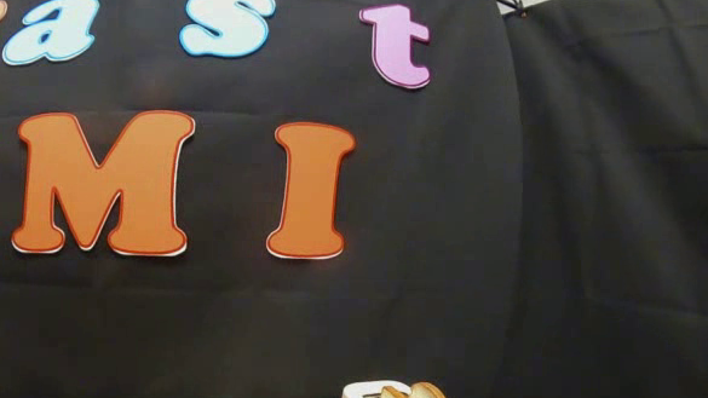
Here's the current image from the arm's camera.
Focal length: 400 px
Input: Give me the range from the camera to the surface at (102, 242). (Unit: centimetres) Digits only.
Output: 63.6
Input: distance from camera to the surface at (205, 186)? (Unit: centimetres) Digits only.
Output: 72.5
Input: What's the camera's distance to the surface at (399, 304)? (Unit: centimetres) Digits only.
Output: 87.4
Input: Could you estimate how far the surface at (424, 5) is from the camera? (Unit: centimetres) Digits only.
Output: 99.1
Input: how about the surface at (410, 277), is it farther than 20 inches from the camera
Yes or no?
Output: yes
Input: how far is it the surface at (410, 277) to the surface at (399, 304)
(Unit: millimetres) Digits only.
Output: 75
